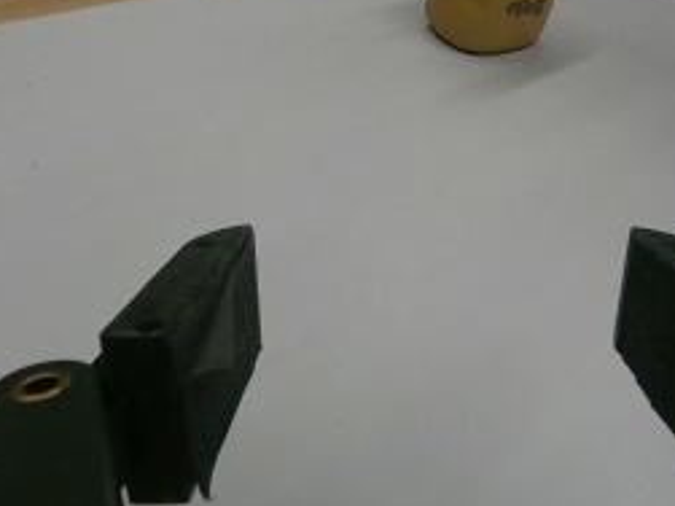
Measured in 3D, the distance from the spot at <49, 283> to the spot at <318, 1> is twelve inches.
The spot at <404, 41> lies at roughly fifteen inches from the camera.
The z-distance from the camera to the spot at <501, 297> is nine inches.
